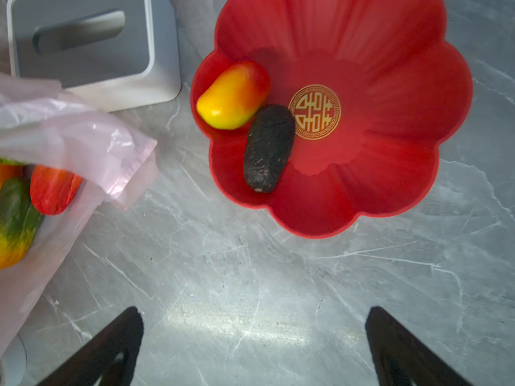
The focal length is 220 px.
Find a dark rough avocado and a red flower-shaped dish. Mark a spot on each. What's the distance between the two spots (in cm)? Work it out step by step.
Dark rough avocado: pixel (268, 147), depth ≈ 20.9 cm
Red flower-shaped dish: pixel (393, 137), depth ≈ 23.0 cm
Gap across the image ≈ 13.2 cm
Depth gap = 23.0 - 20.9 = 2.1 cm
Total distance = sqrt(gap across the image^2 + depth gap^2) = sqrt(13.2^2 + 2.1^2) = 13.4 cm
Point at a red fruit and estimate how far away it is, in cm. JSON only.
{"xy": [52, 190], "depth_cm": 27.9}
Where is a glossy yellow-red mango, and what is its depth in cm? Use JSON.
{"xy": [234, 96], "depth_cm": 21.1}
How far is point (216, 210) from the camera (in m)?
0.28
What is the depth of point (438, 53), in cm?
19.8
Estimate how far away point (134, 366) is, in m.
0.09
